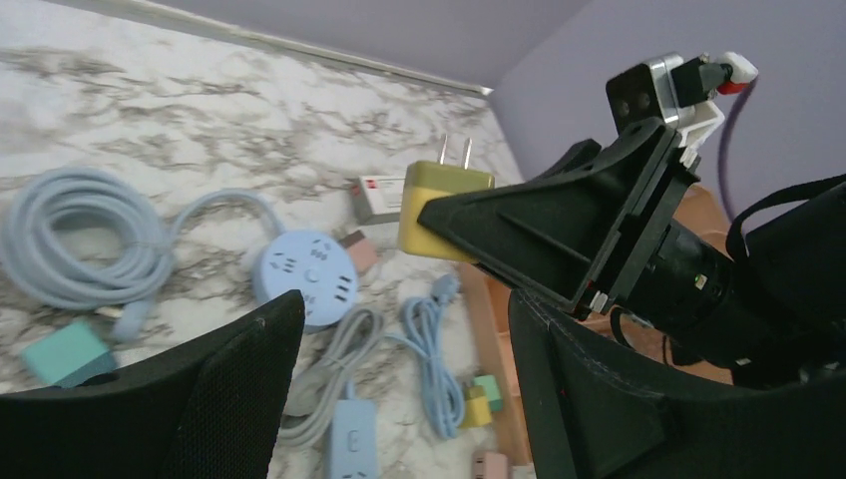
**Can you tell me the distance from the gripper's fingers to the teal plug at (69, 358)? Answer in inches. Just the number.**
12

